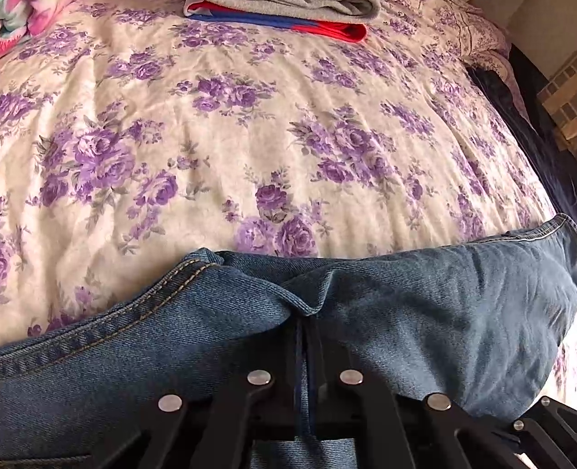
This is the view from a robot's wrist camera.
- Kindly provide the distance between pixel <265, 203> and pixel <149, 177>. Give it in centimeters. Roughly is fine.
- ~6 centimeters
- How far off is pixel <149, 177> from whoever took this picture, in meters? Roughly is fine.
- ~0.12 meters
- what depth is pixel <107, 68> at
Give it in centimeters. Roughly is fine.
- ~14 centimeters
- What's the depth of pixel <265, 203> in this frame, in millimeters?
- ~141 millimeters
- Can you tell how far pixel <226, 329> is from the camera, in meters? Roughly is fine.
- ~0.09 meters
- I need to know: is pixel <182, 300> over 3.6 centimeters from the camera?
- Yes
